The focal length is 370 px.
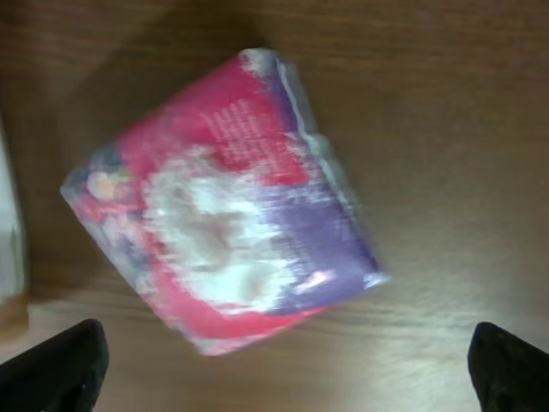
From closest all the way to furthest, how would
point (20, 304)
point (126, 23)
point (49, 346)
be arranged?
point (49, 346) → point (126, 23) → point (20, 304)

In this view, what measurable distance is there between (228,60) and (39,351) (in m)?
0.18

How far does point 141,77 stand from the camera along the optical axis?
0.22 m

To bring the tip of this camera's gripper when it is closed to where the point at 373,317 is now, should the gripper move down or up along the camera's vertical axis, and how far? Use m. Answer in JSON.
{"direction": "down", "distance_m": 0.042}

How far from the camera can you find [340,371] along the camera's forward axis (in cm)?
26.7

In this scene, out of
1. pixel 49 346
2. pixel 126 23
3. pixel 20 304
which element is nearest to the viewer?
pixel 49 346

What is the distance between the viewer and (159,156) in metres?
0.17

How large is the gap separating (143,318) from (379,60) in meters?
0.23

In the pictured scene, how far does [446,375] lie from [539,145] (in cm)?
16.8

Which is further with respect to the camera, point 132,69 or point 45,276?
point 45,276

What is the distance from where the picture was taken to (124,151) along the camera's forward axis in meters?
0.17

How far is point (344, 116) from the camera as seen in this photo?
8.64 inches

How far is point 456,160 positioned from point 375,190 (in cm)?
5.2

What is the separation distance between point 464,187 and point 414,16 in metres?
0.10

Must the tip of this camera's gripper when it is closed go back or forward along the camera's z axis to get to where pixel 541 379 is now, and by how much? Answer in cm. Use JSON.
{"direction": "back", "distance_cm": 2.8}

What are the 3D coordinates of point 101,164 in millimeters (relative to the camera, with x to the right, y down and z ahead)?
(-80, -19, 174)

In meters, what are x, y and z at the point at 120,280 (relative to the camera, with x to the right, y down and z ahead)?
(-0.107, 0.052, 0.260)

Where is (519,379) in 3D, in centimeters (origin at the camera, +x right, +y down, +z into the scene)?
(5.0, 3.5, 7.3)

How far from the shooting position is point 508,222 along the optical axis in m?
0.23

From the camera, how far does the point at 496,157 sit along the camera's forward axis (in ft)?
0.72

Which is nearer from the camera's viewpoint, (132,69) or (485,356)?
(485,356)

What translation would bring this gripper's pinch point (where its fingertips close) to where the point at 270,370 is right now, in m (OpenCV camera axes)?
(-0.006, 0.085, 0.176)

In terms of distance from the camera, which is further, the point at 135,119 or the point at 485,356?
the point at 135,119

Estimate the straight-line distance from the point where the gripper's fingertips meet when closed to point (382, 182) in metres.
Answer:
0.16

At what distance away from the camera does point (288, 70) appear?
0.21 metres

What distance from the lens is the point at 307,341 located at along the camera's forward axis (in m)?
0.26

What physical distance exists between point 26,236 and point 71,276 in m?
0.04
